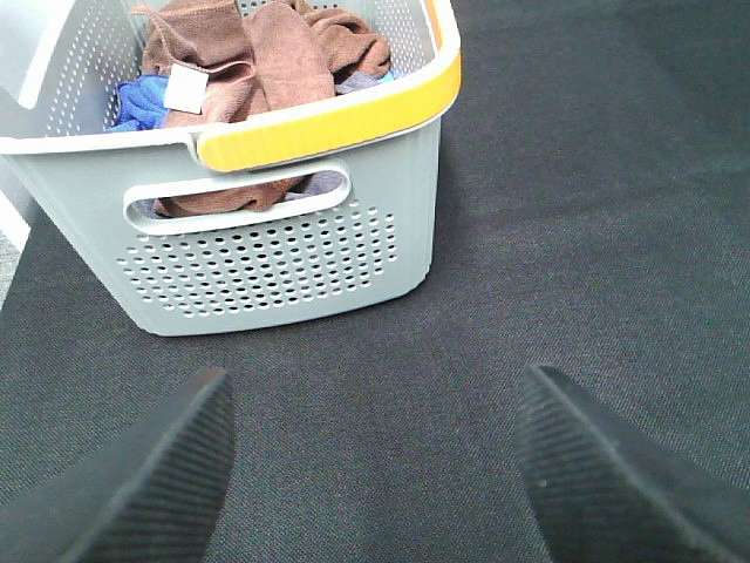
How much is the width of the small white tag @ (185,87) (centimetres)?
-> 2.7 cm
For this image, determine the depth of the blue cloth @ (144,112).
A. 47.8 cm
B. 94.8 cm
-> A.
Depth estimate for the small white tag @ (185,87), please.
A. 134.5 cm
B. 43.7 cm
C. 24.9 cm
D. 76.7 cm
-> B.
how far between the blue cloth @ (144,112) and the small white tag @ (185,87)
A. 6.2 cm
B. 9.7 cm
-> A.
